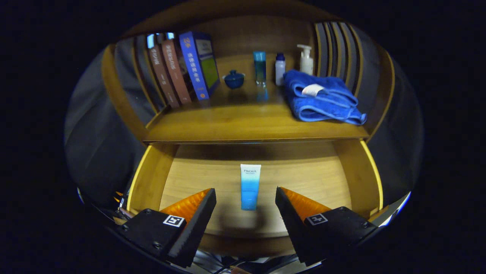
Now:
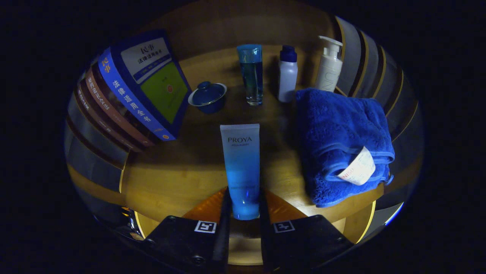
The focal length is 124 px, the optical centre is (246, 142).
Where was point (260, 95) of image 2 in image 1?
[265, 81]
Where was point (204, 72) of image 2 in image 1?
[229, 70]
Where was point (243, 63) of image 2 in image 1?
[255, 61]
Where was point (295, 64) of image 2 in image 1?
[284, 61]
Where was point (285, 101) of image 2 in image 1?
[280, 84]
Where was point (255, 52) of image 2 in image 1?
[262, 55]
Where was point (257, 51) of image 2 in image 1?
[263, 55]
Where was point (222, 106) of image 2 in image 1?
[241, 85]
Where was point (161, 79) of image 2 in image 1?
[208, 64]
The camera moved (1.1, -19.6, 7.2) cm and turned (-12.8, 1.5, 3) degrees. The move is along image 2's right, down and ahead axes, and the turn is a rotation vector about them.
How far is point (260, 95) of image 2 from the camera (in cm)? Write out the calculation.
In image 1: (265, 81)
Lens distortion: too large to triangulate
Estimated depth ~ 21.2 cm
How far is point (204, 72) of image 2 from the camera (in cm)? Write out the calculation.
In image 1: (229, 70)
Lens distortion: too large to triangulate
Estimated depth ~ 24.5 cm
